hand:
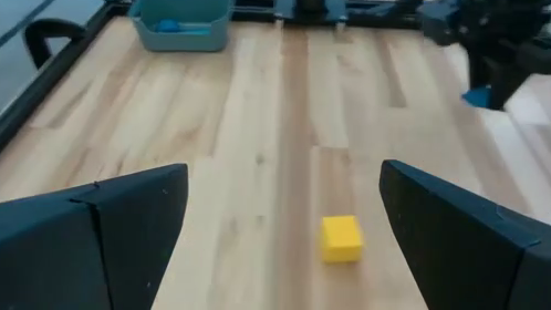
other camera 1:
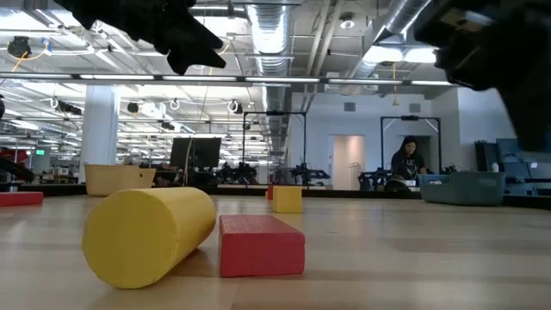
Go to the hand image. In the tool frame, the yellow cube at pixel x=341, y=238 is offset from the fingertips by 2.7 inches right, 5.8 inches down and 6.1 inches forward.
